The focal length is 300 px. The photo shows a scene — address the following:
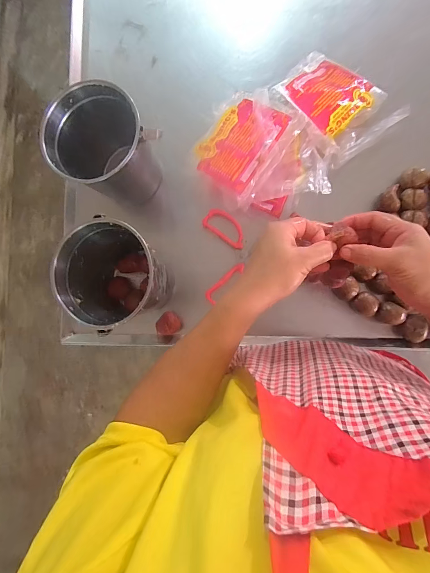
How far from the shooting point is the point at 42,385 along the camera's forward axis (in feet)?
4.502

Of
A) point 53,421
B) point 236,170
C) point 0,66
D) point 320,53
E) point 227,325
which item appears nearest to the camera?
point 227,325

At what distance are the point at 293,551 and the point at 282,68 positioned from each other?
1.952 ft

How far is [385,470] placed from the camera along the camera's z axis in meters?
0.184

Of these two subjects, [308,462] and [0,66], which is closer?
[308,462]

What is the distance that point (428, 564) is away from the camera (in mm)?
148

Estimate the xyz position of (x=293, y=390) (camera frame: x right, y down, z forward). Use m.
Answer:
(0.071, 0.094, 0.269)

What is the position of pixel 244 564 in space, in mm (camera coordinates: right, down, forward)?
(15, 141, 151)

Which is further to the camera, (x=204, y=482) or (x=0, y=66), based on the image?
(x=0, y=66)

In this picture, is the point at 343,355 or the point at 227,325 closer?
the point at 227,325

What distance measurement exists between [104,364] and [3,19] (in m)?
1.753

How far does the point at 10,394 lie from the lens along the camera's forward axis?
1.370m

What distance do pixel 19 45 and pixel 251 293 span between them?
197.7 centimetres

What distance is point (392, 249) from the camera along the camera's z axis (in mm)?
284

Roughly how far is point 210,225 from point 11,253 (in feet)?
4.351

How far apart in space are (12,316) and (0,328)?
0.090m

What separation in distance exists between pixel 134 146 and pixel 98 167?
11.4cm

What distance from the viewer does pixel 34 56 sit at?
147.8cm

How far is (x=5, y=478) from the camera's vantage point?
53.55 inches

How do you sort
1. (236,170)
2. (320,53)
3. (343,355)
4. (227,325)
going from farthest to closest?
(320,53), (236,170), (343,355), (227,325)

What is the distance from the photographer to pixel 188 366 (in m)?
0.290

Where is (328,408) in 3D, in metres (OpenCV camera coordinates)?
(0.088, 0.095, 0.232)

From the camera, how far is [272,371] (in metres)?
0.312
